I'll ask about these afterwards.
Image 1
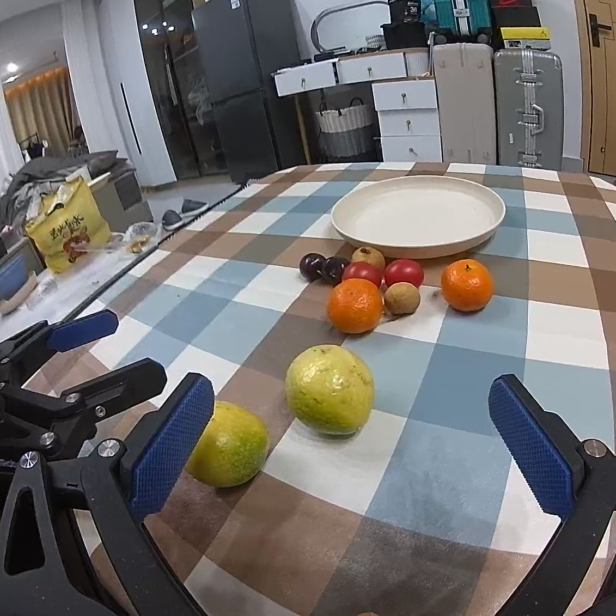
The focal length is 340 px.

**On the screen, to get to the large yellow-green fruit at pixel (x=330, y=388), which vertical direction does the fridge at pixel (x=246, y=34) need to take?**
down

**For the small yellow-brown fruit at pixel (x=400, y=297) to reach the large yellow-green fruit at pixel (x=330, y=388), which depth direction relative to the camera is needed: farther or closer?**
closer

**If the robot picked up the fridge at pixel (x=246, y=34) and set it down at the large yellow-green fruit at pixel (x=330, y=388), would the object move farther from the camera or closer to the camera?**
closer

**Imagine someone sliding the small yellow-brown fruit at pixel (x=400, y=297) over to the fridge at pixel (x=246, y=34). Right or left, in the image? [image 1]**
left

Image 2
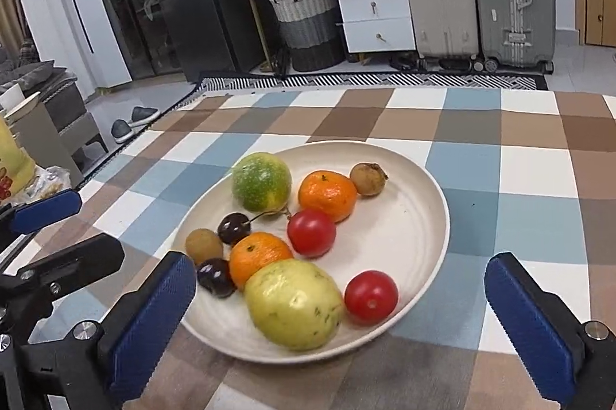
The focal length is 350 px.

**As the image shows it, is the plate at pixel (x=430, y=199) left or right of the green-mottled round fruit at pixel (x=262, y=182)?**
right

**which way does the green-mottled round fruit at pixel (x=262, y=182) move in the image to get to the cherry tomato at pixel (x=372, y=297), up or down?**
down

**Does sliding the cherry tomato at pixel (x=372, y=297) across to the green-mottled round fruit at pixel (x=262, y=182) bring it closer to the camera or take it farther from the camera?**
farther

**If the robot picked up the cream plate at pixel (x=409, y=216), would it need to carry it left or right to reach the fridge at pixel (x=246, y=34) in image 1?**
left

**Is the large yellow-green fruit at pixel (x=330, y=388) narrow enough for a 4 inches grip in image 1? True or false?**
true

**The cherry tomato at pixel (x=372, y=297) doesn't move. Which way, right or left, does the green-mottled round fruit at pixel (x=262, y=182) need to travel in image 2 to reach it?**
right

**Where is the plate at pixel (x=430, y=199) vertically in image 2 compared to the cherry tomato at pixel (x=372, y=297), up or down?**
up

